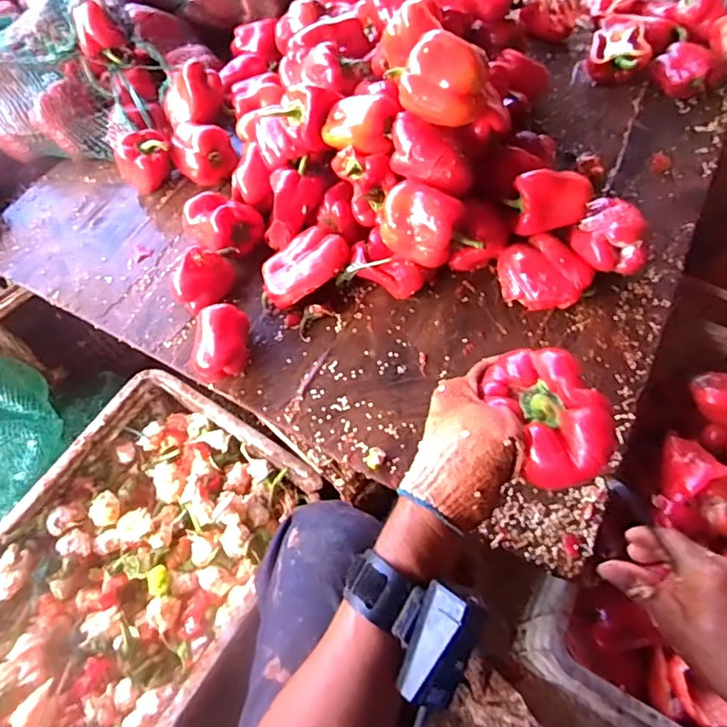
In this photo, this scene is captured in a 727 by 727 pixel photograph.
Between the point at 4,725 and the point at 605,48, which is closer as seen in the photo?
the point at 4,725

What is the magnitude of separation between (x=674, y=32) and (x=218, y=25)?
83.5cm

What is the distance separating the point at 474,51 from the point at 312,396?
45.6 centimetres

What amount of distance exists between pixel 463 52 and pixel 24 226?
742 mm

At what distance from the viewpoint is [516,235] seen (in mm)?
742

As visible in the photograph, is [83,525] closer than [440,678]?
No

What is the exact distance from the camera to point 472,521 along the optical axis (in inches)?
15.58

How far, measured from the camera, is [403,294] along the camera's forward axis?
72.6cm

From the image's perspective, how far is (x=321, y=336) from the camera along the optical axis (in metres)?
0.753

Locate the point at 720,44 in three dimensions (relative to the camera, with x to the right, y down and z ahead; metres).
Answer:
(0.623, -0.560, 0.945)

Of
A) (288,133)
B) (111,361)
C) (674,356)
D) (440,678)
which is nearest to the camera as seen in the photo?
(440,678)

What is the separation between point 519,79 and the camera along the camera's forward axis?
2.908ft

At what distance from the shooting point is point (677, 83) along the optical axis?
0.927 m

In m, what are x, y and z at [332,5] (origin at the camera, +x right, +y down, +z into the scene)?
(-0.062, -0.707, 1.030)

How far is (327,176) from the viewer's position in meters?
0.799

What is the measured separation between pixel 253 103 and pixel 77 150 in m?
0.318

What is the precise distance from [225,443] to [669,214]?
2.436 feet

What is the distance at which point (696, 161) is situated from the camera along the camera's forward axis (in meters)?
0.878

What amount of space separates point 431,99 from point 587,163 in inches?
13.66

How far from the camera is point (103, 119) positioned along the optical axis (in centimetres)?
88.9

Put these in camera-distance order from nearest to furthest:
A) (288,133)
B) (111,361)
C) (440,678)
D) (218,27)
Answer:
(440,678)
(288,133)
(218,27)
(111,361)

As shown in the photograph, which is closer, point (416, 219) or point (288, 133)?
point (416, 219)

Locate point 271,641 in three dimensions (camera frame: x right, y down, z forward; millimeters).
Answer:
(-75, 221, 466)
